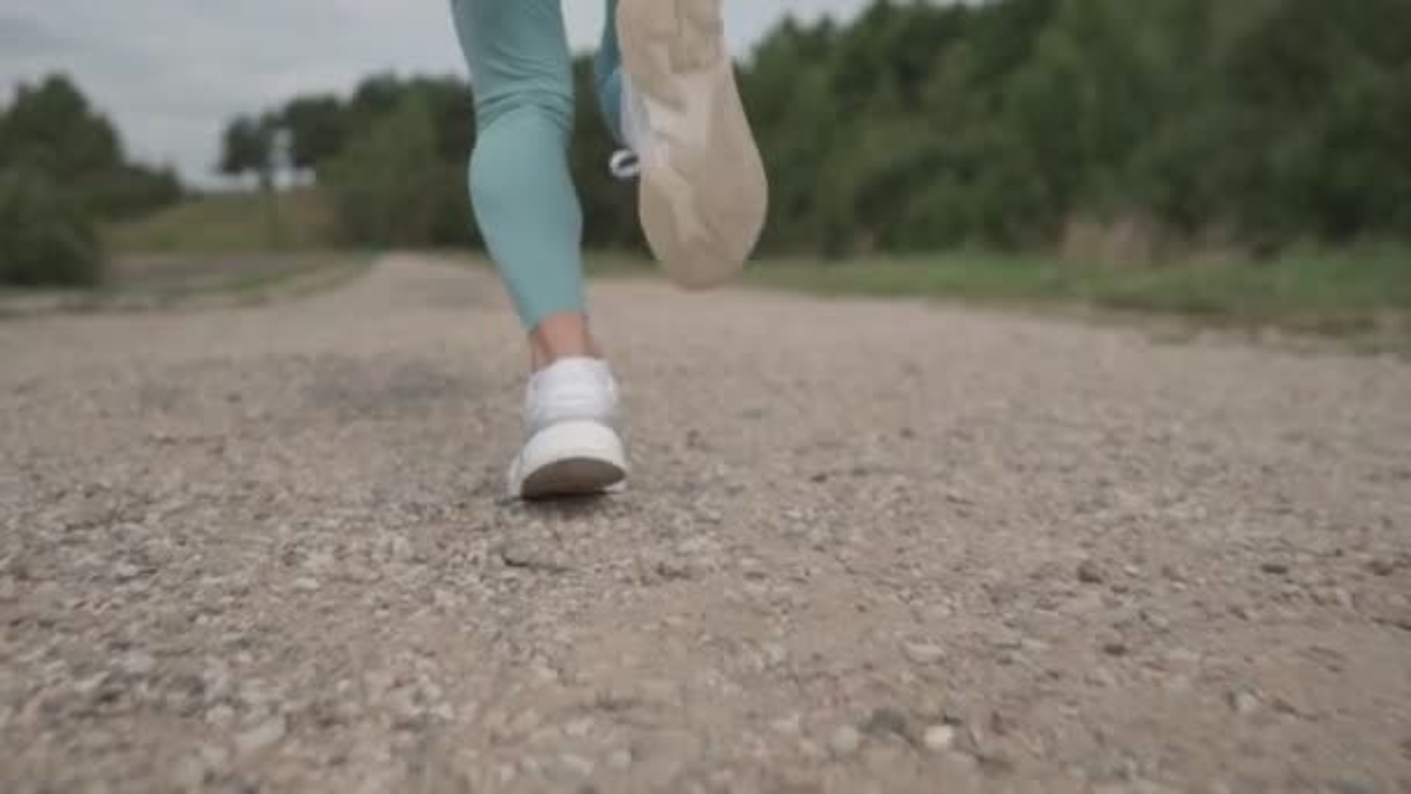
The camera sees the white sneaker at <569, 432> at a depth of 117.7 cm.
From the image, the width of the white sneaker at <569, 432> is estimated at 8.0 cm.
